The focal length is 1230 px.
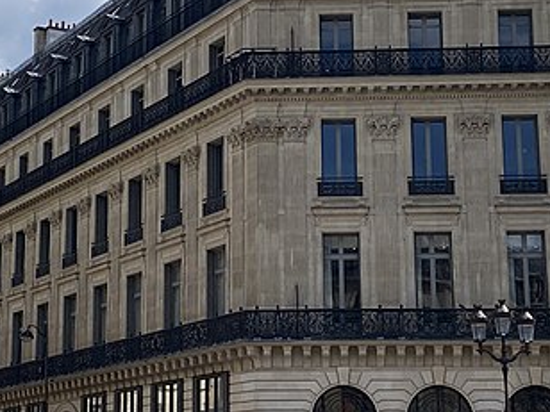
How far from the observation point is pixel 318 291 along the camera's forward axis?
35.0 m

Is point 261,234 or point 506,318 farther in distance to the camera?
point 261,234

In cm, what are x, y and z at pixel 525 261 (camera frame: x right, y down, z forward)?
(708, 157, 3525)

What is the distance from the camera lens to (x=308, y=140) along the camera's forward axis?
118 feet

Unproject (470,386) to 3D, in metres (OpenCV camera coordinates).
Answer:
(5.37, 4.96, 34.16)

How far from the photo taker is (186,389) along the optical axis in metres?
37.6

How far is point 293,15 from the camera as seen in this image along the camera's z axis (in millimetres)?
37126

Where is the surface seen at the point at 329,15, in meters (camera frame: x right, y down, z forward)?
(1.63, -5.73, 37.18)

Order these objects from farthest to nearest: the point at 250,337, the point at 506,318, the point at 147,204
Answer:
the point at 147,204
the point at 250,337
the point at 506,318

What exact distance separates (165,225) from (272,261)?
21.0 feet

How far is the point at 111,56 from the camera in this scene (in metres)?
45.1

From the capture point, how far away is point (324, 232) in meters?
35.5

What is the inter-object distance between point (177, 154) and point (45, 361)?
8609 mm

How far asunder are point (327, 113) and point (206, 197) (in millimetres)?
4929

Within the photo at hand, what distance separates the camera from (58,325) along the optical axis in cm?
4585

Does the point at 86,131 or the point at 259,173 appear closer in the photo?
the point at 259,173

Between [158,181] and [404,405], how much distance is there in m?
12.1

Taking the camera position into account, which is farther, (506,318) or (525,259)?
(525,259)

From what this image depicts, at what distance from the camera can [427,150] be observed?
1417 inches

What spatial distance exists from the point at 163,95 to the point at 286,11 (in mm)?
6406

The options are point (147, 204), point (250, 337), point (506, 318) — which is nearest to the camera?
point (506, 318)

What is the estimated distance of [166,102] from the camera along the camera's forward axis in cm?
4059

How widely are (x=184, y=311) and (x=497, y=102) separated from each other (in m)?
11.5
